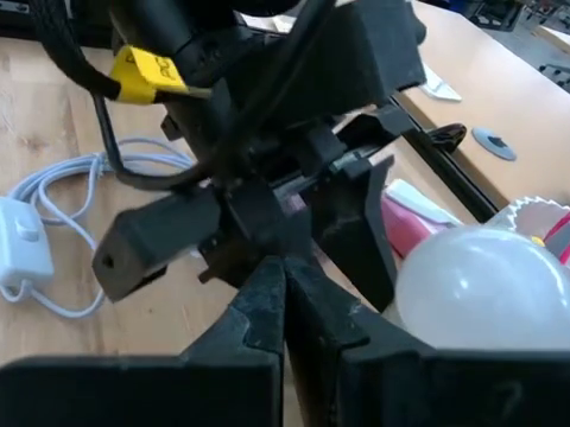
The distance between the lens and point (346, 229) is 19.6 centimeters.
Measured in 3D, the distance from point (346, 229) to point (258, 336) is 13.9 centimeters.
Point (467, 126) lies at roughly 62.6 centimeters from the camera.
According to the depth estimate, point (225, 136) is 14.5 centimeters from the camera.
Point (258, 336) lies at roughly 6.2 centimeters from the camera.
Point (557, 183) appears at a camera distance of 61.1 centimeters.
